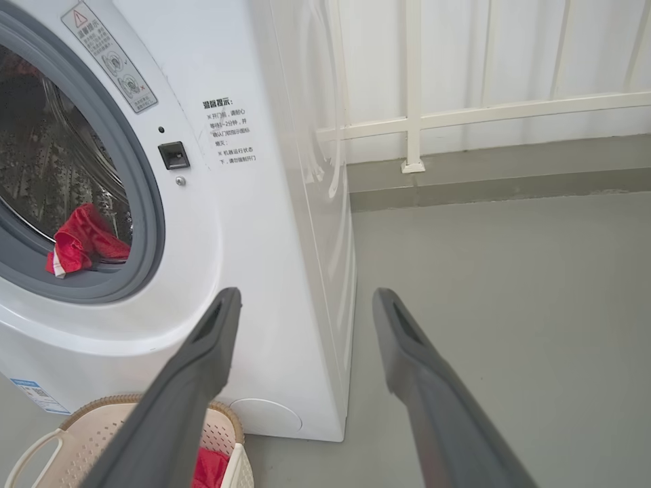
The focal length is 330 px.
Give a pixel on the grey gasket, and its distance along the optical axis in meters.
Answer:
[79,244], 0.423 meters

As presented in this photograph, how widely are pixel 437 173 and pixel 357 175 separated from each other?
0.912ft

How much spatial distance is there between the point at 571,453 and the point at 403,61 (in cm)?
108.1

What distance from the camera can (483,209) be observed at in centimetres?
107.7

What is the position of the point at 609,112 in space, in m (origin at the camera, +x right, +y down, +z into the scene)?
(0.923, -0.426, 1.154)

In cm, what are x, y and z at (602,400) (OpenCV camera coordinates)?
(43.2, 24.4, 51.8)

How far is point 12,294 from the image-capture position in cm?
41.4

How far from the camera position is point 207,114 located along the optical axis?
241mm

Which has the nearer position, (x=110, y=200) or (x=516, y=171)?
(x=110, y=200)

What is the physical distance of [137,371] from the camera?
444 mm

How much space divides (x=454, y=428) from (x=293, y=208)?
23.3cm

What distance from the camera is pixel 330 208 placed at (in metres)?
0.46

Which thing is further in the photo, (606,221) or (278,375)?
(606,221)

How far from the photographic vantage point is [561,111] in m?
1.10

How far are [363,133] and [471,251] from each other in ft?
1.84

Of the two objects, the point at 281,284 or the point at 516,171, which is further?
the point at 516,171

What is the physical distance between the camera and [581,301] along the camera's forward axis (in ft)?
2.29

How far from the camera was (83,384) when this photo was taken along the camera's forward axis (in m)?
0.49
